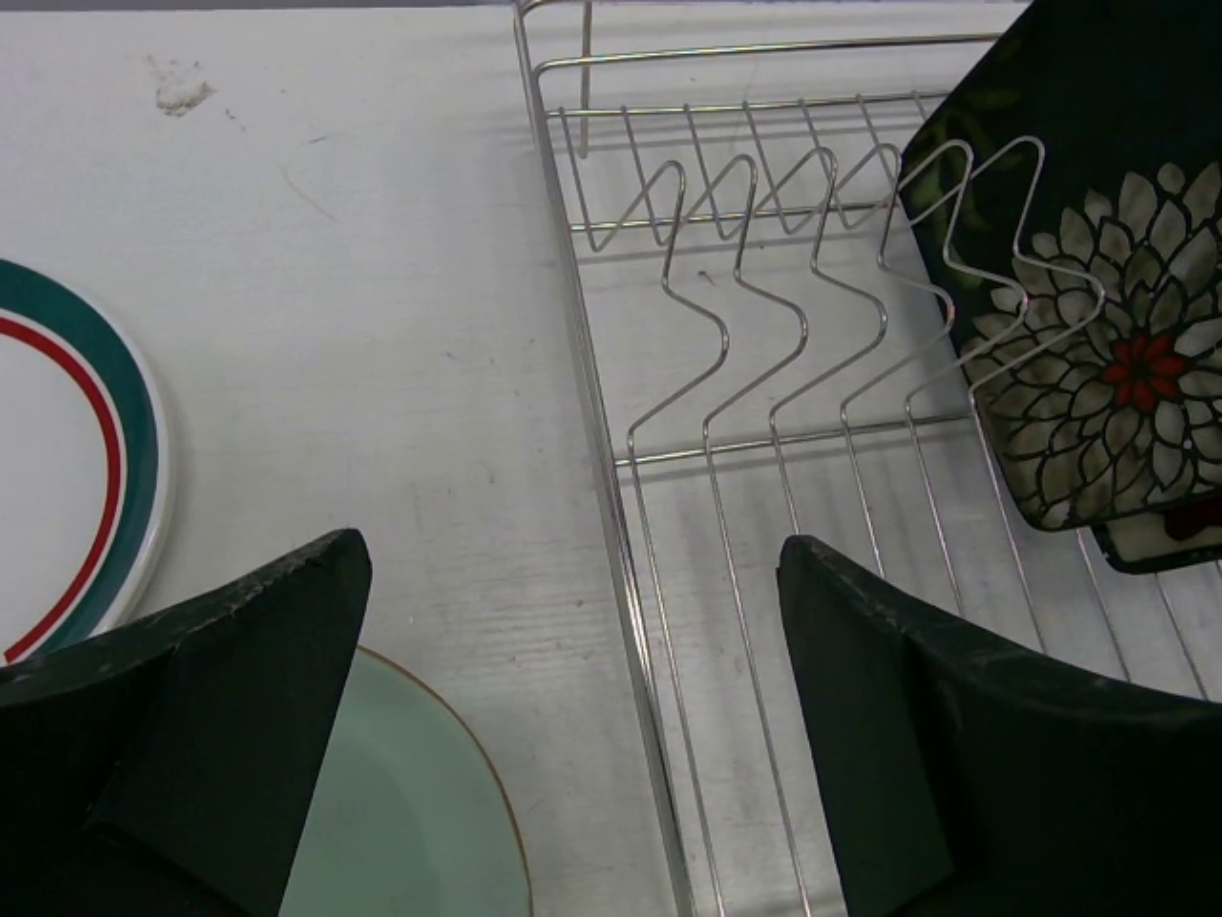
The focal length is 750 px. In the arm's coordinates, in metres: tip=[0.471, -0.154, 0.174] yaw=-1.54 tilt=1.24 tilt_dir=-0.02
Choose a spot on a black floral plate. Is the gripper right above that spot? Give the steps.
Black floral plate: pixel (1100, 409)
Going straight down, the gripper lands at: (534, 644)
Gap right in the picture ≈ 0.208 m
Gap up in the picture ≈ 0.080 m
Picture right, in the arm's axes = (cos(yaw), sin(yaw)) = (cos(-1.54), sin(-1.54)) = (0.031, -1.000)
Picture up, in the arm's axes = (-sin(yaw), cos(yaw)) = (1.000, 0.031)
Move = gap right × picture right + gap up × picture up = 0.208 × (0.031, -1.000) + 0.080 × (1.000, 0.031) = (0.086, -0.206) m
Target = tip + move = (0.471, -0.154) + (0.086, -0.206) = (0.557, -0.360) m
Length of the move = √(0.086² + (-0.206)²) = 0.223 m
Lined up (within 0.02 m)? 0.223 ≥ 0.02, so no
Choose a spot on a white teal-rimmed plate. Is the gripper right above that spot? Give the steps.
White teal-rimmed plate: pixel (83, 415)
Going straight down, the gripper lands at: (534, 644)
Gap right in the picture ≈ -0.181 m
Gap up in the picture ≈ 0.083 m
Picture right, in the arm's axes = (cos(yaw), sin(yaw)) = (cos(-1.54), sin(-1.54)) = (0.031, -1.000)
Picture up, in the arm's axes = (-sin(yaw), cos(yaw)) = (1.000, 0.031)
Move = gap right × picture right + gap up × picture up = -0.181 × (0.031, -1.000) + 0.083 × (1.000, 0.031) = (0.077, 0.184) m
Target = tip + move = (0.471, -0.154) + (0.077, 0.184) = (0.548, 0.030) m
Length of the move = √(0.077² + 0.184²) = 0.199 m
Lined up (within 0.02 m)? 0.199 ≥ 0.02, so no
